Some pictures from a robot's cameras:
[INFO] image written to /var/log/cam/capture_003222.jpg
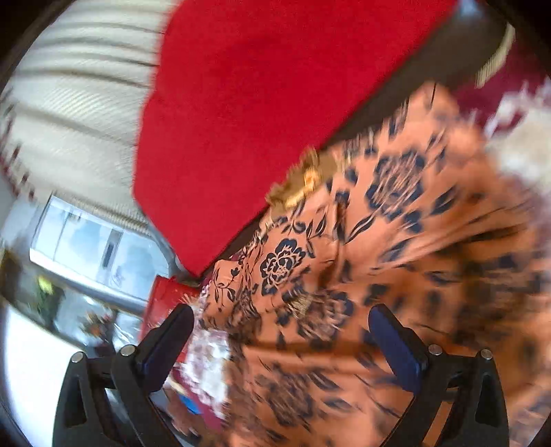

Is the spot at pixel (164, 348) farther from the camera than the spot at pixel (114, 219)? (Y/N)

N.

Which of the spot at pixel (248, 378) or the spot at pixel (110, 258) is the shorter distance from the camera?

spot at pixel (248, 378)

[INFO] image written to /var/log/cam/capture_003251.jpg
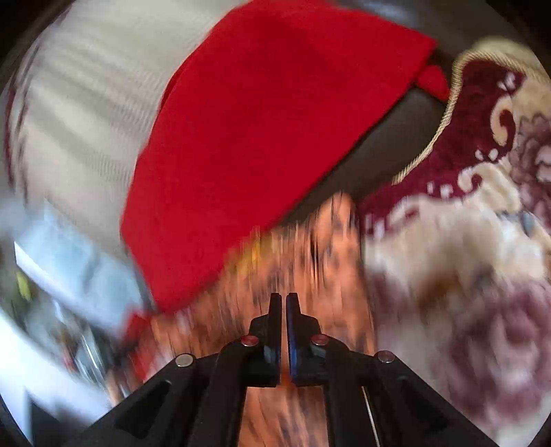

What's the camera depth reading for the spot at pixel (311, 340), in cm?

8.0

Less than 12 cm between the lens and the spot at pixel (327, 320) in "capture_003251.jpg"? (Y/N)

N.

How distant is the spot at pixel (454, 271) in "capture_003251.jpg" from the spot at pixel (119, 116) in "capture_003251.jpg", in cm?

115.5

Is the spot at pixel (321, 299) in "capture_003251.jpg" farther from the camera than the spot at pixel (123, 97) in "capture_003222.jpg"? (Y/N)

N.

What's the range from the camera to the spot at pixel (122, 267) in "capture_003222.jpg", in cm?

116.9

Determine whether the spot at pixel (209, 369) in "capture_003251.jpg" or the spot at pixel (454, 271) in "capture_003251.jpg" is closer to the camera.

spot at pixel (209, 369) in "capture_003251.jpg"

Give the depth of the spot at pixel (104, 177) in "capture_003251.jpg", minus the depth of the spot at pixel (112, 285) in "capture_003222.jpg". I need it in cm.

-30.8

